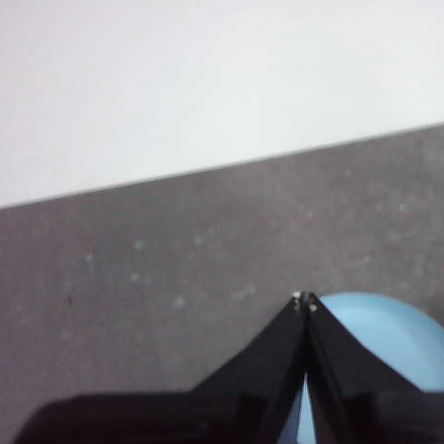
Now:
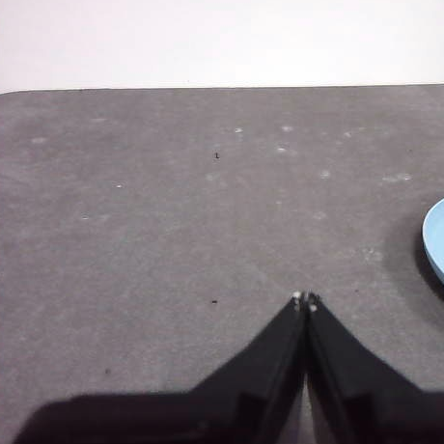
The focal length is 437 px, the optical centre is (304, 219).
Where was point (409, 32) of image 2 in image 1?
[243, 118]
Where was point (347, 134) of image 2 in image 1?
[198, 242]
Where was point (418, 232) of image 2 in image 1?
hidden
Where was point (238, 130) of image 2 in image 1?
[90, 258]
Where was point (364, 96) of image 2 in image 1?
[211, 183]
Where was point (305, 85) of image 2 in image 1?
[153, 177]
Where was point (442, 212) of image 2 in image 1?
hidden
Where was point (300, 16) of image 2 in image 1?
[135, 120]
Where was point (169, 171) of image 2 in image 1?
[22, 334]
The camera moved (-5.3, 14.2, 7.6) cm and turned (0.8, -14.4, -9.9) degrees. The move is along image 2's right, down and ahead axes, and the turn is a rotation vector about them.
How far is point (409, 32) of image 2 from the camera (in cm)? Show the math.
In image 1: (243, 118)
Lens distortion: small
With the camera's turn undone = (243, 118) rotated by (-0.8, 14.4, 9.9) degrees = (371, 125)
Disparity in y = 125 - 32 = 93 px
Pixels from centre = 125 - 219 = -94 px
Depth = (focal length * move down - pixels from centre * move ahead) / disparity = (437 * 14.2 - (-94) * 7.6) / 93 = (6205.4 - (-714.4)) / 93 = 6919.8 / 93 = 74.4 cm
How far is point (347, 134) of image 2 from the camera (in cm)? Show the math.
In image 1: (198, 242)
Lens distortion: small
With the camera's turn undone = (198, 242) rotated by (-0.8, 14.4, 9.9) degrees = (306, 239)
Disparity in y = 239 - 134 = 105 px
Pixels from centre = 239 - 219 = 20 px
Depth = (focal length * move down - pixels from centre * move ahead) / disparity = (437 * 14.2 - 20 * 7.6) / 105 = (6205.4 - 152) / 105 = 6053.4 / 105 = 57.7 cm
